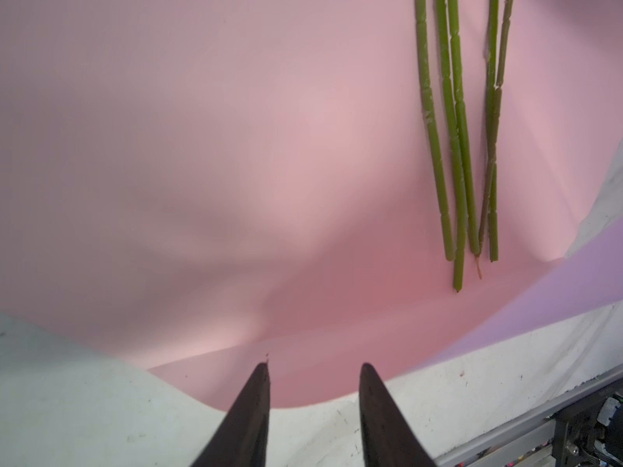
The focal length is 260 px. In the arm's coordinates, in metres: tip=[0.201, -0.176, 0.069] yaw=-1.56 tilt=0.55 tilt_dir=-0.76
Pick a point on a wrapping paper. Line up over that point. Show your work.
Wrapping paper: at (195, 206)
Where the gripper would land: (275, 320)
Offset right in the image ≈ -0.037 m
Offset up in the image ≈ 0.058 m
Image right, in the arm's axes = (cos(yaw), sin(yaw)) = (cos(-1.56), sin(-1.56)) = (0.011, -1.000)
Image up, in the arm's axes = (-sin(yaw), cos(yaw)) = (1.000, 0.011)
Move = offset right × image right + offset up × image up = -0.037 × (0.011, -1.000) + 0.058 × (1.000, 0.011) = (0.058, 0.038) m
Goal = tip + move = (0.201, -0.176) + (0.058, 0.038) = (0.259, -0.138) m
Length of the move = √(0.058² + 0.038²) = 0.069 m
Lined up before moving (within 0.02 m)? 0.069 ≥ 0.02, so no
